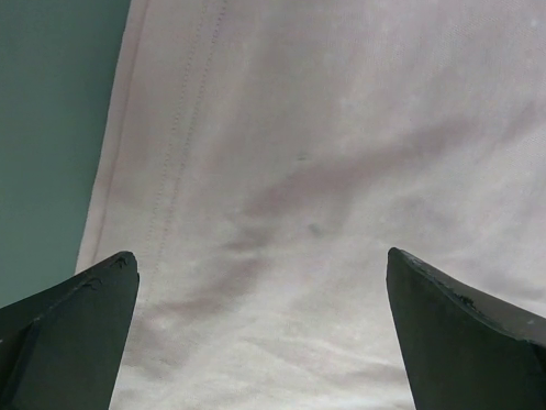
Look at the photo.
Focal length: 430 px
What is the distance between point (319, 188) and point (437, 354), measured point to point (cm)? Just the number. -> 8.8
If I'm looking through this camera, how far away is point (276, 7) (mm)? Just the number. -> 157
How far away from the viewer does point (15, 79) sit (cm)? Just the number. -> 16.0
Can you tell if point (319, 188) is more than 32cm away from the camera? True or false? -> False.
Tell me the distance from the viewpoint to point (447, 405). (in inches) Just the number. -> 4.0
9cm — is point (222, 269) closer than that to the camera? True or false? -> False.
